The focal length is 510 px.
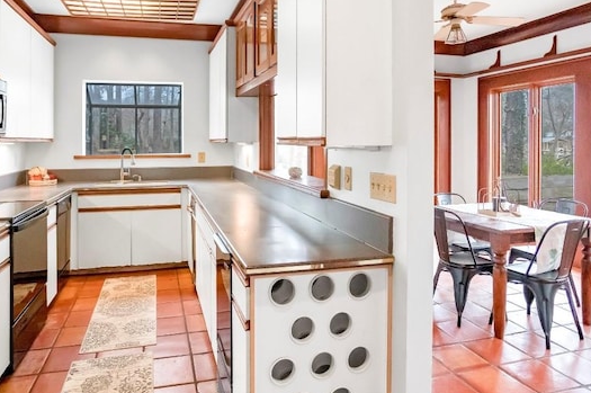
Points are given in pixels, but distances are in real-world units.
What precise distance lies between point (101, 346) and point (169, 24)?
11.4 feet

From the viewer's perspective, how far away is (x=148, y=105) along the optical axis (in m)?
6.07

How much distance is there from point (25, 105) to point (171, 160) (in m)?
1.81

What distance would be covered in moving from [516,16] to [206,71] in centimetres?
342

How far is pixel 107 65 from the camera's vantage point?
5.56 m

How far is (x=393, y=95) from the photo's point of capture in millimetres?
2063

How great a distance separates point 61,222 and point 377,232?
10.5ft

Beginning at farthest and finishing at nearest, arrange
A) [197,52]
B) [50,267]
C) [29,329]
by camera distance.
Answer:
1. [197,52]
2. [50,267]
3. [29,329]

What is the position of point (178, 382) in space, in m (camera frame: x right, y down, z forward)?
(-0.63, 1.00, 2.81)

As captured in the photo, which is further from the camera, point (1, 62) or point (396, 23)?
point (1, 62)

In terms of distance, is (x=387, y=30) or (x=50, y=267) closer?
(x=387, y=30)

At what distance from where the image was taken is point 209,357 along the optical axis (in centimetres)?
312

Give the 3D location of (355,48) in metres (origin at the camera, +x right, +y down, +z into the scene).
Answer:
(0.24, -0.59, 2.01)

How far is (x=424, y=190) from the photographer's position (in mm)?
2009

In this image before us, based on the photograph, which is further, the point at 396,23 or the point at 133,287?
the point at 133,287

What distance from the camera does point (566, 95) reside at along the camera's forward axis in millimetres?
5358

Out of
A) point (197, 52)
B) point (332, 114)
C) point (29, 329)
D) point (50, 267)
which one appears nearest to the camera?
point (332, 114)

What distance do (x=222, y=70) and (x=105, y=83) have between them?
5.46ft

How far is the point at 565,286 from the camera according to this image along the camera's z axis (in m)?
3.31

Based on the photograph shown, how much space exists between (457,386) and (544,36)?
4.24 meters

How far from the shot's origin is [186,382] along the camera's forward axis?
2.81 m

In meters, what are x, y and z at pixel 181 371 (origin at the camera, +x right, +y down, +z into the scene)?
(-0.64, 0.98, 2.95)

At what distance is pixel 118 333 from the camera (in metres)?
3.53
